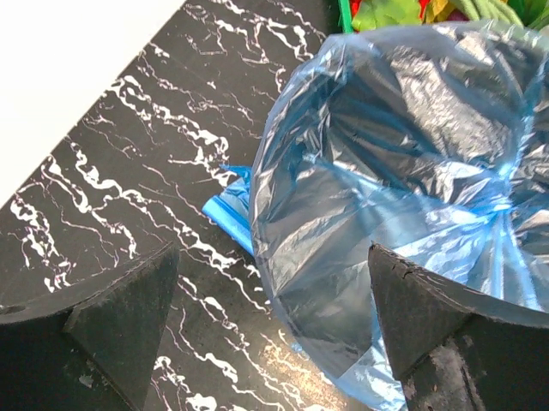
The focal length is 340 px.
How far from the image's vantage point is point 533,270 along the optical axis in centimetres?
19.8

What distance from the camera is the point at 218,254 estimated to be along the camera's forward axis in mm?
467

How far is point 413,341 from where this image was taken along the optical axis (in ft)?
0.328

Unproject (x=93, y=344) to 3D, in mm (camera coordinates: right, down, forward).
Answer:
(-45, 34, 82)

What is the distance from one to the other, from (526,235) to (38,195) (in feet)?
1.928

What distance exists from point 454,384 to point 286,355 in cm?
39.5

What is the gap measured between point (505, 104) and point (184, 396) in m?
0.471

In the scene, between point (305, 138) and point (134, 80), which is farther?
point (134, 80)

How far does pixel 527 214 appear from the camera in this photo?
208mm

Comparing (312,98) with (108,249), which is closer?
(312,98)

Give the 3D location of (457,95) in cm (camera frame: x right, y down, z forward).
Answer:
(11.0, -6.9, 20.1)

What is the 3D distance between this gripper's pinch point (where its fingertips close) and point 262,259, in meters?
0.044

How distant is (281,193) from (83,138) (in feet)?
1.431

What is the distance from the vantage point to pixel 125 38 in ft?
1.625

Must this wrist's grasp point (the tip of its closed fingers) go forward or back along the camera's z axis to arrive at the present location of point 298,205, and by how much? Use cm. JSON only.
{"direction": "forward", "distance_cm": 5.6}

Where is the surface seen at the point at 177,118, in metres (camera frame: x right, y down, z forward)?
(-0.148, -0.137, 0.505)

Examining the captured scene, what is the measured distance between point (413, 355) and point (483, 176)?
5.90 inches

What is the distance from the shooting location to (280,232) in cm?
19.4

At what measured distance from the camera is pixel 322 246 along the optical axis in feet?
0.637

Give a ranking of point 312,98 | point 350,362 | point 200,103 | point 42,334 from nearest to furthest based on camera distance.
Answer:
point 42,334 → point 350,362 → point 312,98 → point 200,103

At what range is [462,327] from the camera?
7.4 cm

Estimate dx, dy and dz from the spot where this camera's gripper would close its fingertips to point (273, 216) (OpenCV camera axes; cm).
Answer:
(0.0, -1.5, 4.7)

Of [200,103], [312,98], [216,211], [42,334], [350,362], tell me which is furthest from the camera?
[200,103]

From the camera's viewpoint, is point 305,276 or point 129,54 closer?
point 305,276

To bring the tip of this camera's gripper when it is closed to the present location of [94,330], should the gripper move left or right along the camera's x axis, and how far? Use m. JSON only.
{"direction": "left", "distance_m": 0.043}

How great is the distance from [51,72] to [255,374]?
480mm

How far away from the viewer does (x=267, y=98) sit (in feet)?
1.653
